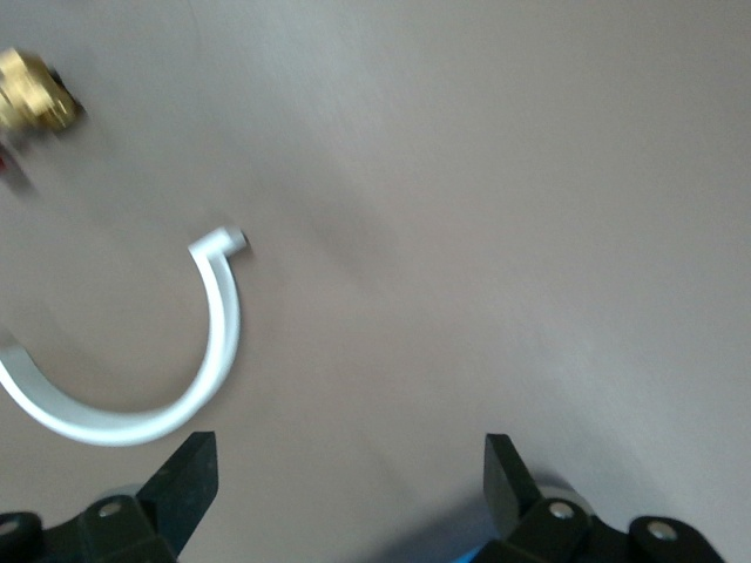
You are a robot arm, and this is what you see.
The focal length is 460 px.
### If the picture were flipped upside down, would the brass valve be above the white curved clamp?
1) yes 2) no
2)

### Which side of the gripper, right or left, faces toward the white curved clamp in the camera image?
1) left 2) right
1)

